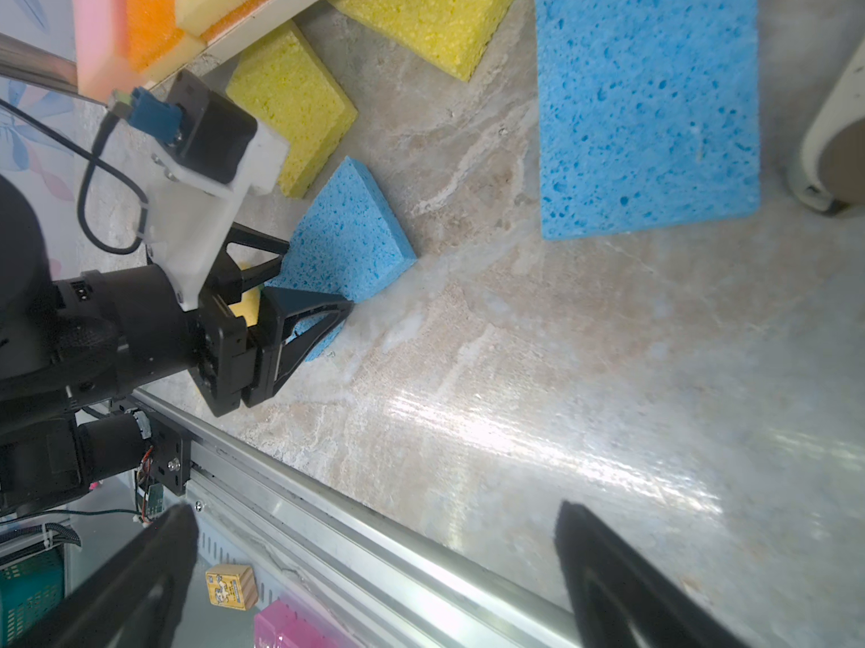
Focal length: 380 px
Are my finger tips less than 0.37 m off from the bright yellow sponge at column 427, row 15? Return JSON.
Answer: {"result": true}
